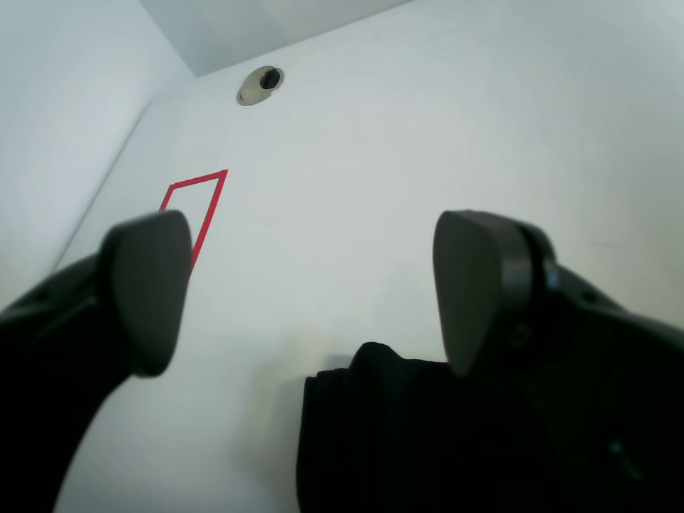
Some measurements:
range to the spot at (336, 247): 30 cm
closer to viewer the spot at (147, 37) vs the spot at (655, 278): The spot at (655, 278)
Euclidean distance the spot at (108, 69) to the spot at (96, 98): 5 cm
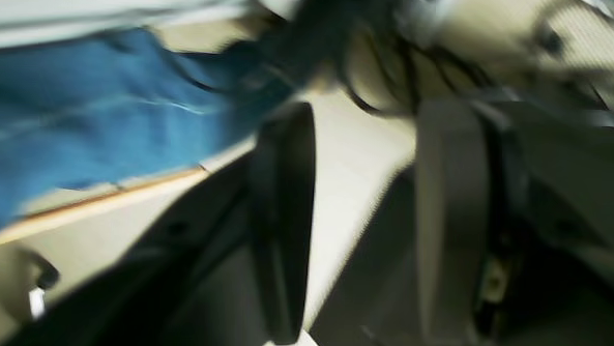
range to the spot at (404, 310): 47 cm
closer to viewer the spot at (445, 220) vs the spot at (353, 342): The spot at (445, 220)
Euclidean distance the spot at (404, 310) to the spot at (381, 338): 3 cm
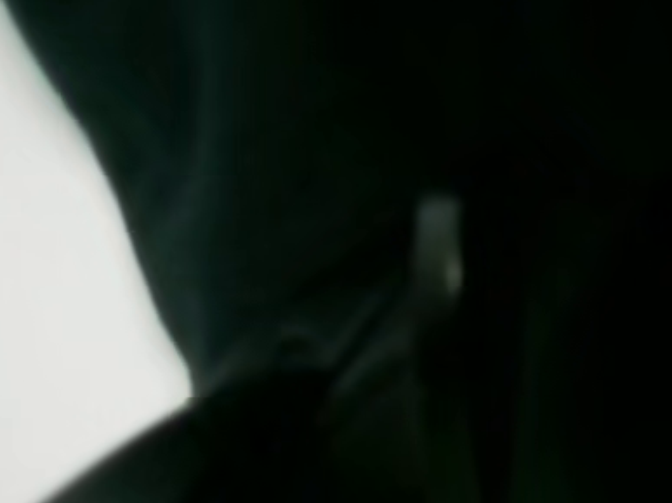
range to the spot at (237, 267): 14 cm
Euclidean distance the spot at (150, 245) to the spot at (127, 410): 3 cm
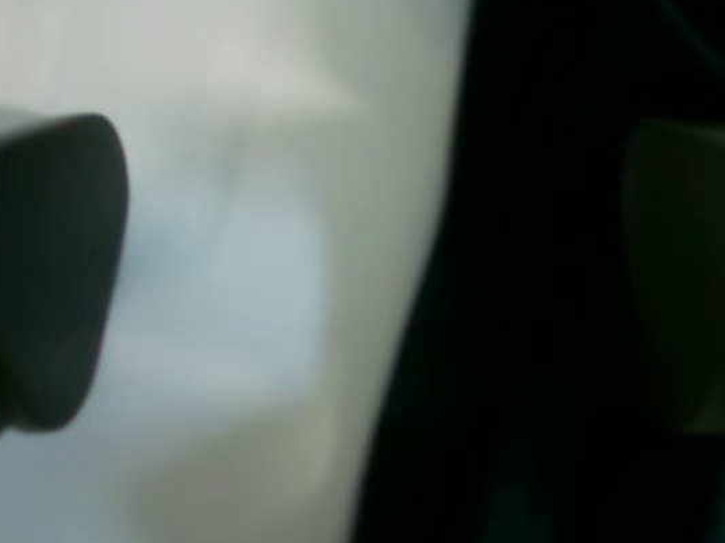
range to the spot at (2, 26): 13 cm
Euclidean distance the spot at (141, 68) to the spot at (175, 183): 2 cm
